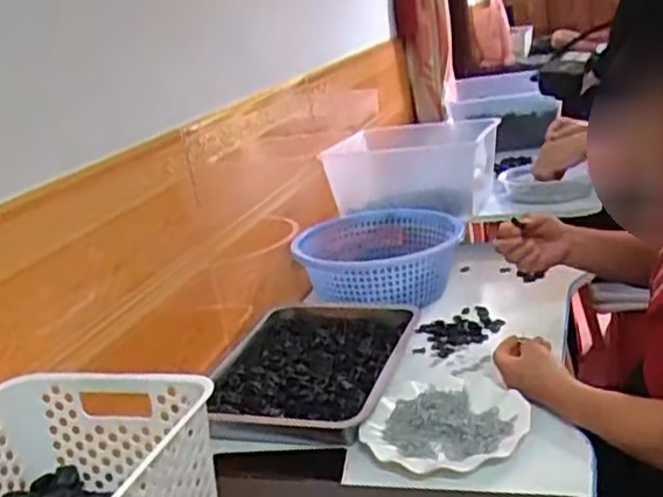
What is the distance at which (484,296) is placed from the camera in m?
1.253

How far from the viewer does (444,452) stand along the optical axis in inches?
32.62

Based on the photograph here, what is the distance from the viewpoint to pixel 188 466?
23.19 inches

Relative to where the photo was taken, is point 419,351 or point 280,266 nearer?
point 419,351

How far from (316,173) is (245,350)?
1.465 feet

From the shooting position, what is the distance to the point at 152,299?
1216 mm

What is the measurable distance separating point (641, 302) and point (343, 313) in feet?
2.528

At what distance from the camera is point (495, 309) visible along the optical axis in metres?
1.221

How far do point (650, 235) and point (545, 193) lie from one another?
0.420m

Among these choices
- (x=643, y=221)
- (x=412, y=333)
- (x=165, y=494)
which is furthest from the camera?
(x=412, y=333)

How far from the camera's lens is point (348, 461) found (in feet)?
2.819

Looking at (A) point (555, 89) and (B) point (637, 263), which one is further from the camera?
(B) point (637, 263)

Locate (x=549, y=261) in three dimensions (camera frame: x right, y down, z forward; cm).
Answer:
(29.9, 1.8, 103.5)

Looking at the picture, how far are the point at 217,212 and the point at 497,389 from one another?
804mm

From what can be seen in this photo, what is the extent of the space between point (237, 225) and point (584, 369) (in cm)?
133.0

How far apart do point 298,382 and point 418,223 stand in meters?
0.475

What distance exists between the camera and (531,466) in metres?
0.793

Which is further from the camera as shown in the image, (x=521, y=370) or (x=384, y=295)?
(x=384, y=295)

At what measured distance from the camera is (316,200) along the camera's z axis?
1.494 m

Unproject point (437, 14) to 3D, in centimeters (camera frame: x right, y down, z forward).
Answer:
(28.8, -63.7, 207.8)

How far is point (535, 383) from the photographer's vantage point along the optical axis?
89.0 centimetres

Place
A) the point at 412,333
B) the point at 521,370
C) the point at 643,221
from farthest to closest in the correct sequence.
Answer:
the point at 412,333 > the point at 643,221 > the point at 521,370

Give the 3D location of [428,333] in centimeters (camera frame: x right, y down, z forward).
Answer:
(14.5, 12.6, 113.3)
